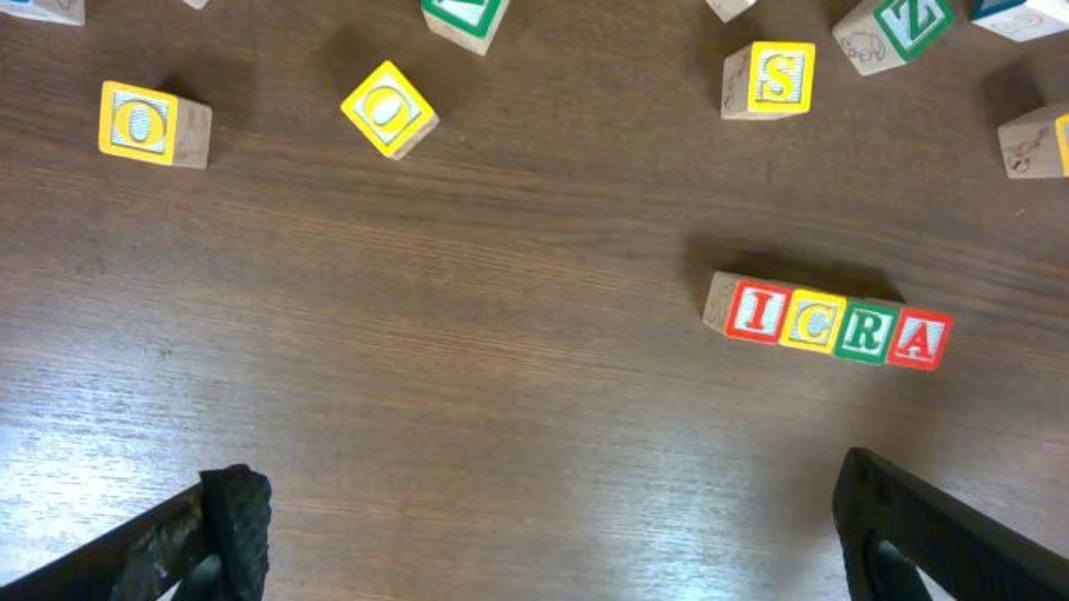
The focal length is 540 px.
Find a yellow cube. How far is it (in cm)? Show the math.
Location: (819, 309)
Edge pixels: (806, 350), (821, 293)
Size in pixels = √((821 − 806)² + (350 − 293)²) = 59 px
Real size ≈ 3.0 cm
Depth = focal length × real size ÷ size in pixels = 540 × 3.0 ÷ 59 = 27.5 cm
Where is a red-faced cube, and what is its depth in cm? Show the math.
Location: (919, 344)
Edge pixels: (912, 368), (929, 312)
Size in pixels = √((929 − 912)² + (368 − 312)²) = 59 px
Real size ≈ 3.1 cm
Depth = focal length × real size ÷ size in pixels = 540 × 3.1 ÷ 59 = 28.4 cm
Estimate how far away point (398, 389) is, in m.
0.296
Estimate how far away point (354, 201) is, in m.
0.274
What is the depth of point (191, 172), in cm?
26.4
